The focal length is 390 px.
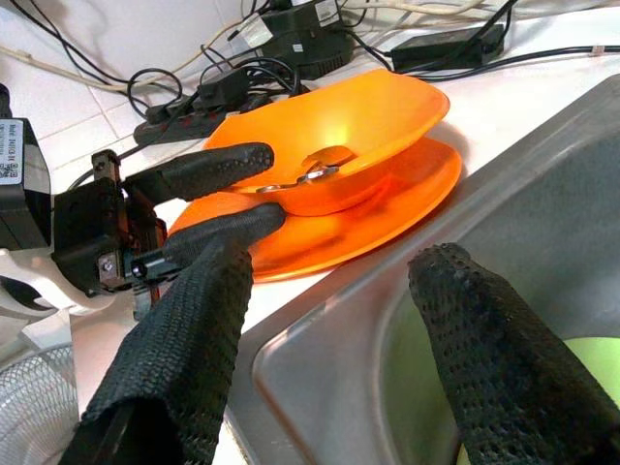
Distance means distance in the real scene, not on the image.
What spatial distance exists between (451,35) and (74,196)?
47.6 cm

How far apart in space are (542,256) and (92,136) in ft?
2.42

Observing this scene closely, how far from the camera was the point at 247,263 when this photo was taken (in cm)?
9.3

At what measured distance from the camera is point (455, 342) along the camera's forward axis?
7.9 centimetres

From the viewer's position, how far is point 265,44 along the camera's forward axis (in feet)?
2.12

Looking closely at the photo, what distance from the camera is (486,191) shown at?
10.37 inches

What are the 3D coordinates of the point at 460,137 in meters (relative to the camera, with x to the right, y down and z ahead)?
(0.131, -0.079, 0.334)

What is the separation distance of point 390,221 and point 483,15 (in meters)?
0.37

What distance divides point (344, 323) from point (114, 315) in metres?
0.17

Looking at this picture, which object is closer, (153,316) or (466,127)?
(153,316)

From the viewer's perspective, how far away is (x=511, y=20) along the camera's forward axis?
1.454 ft

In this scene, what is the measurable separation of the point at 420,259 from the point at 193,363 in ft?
0.19

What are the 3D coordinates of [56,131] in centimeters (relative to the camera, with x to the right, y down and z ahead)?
(-45.1, -17.4, 68.9)

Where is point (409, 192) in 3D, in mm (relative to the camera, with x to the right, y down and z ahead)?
(69, -25, 269)

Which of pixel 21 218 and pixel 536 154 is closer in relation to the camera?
pixel 21 218

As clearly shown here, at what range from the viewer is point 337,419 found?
164 mm

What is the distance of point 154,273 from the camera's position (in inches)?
7.57

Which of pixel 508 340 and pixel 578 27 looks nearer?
pixel 508 340

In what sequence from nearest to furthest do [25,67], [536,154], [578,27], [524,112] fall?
[536,154] → [524,112] → [578,27] → [25,67]

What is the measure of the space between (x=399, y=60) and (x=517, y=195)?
1.126 ft

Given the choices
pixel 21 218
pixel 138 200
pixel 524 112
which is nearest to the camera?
pixel 21 218

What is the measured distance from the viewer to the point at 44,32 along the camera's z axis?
619 mm

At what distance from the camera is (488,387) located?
6.8 cm
